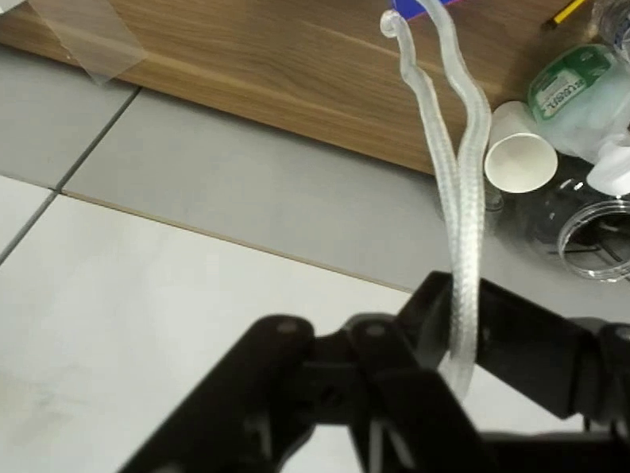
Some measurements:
Q: If I'm looking through this camera, how far away is the point at (558, 291)? Reply in plain English.
A: The range from the camera to the point at (558, 291) is 80.1 cm.
Q: How distant is the point at (276, 352) from the point at (122, 204)? Reply in plain English.
A: The point at (122, 204) and the point at (276, 352) are 59.7 cm apart.
Q: Distance of the point at (306, 28) from the lens? Reply in plain English.
A: The depth of the point at (306, 28) is 74.9 cm.
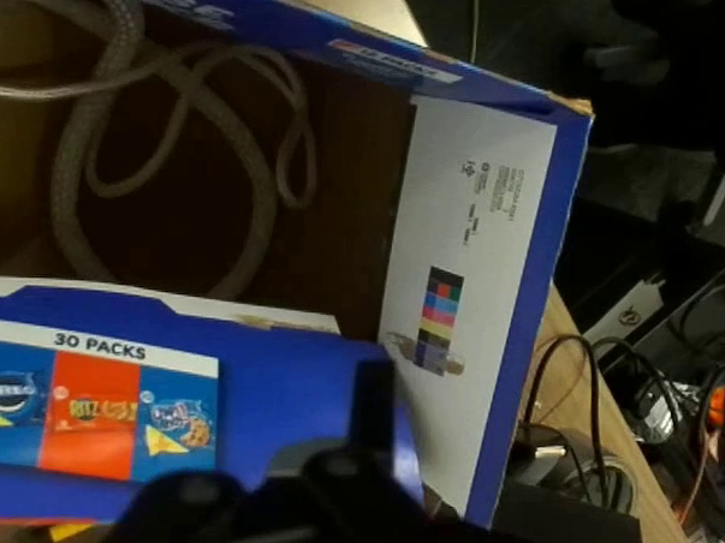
Q: If I'm looking through this camera, how far away is the point at (445, 425)? Reply in plain English.
A: The range from the camera to the point at (445, 425) is 34.3 cm.
Q: How distant is the point at (419, 188) from the point at (7, 18)? Reply in plain English.
A: The point at (7, 18) and the point at (419, 188) are 21.7 cm apart.
Q: Distance of the point at (198, 461) from the lens? Reply in plain English.
A: The depth of the point at (198, 461) is 28.4 cm.
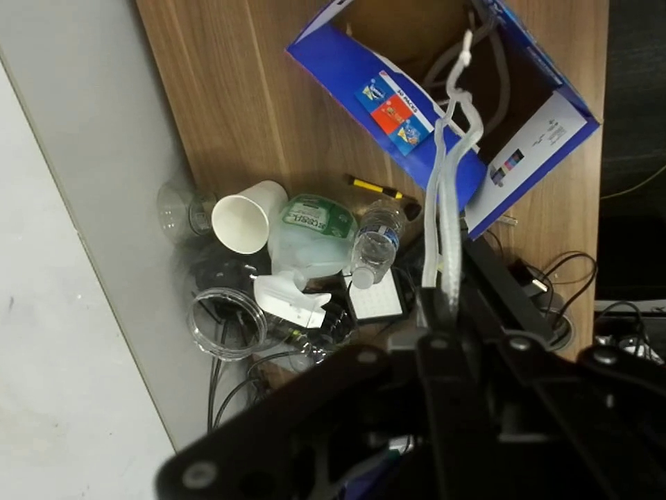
Q: If I'm looking through this camera, how far away is the point at (79, 337)? Reply in plain English.
A: The range from the camera to the point at (79, 337) is 62.8 cm.
Q: How distant is the point at (79, 337) from the point at (68, 40)? Reply in plain English.
A: The point at (68, 40) and the point at (79, 337) are 35.9 cm apart.
Q: Distance of the point at (209, 221) from the lens? Reply in plain English.
A: The depth of the point at (209, 221) is 81.1 cm.
